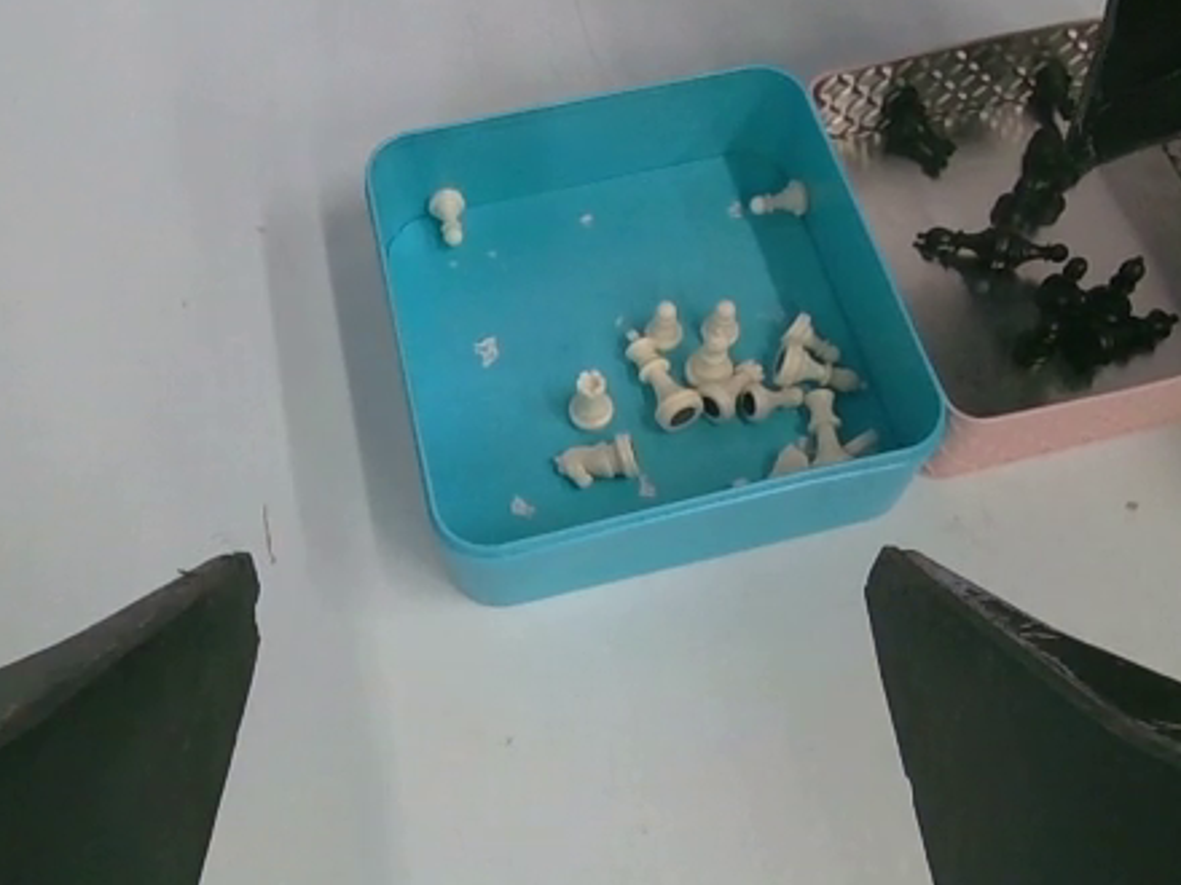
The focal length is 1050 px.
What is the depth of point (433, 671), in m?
0.383
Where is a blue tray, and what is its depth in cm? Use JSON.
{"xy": [607, 199], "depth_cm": 47.1}
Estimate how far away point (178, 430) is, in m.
0.428
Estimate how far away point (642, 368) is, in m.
0.424
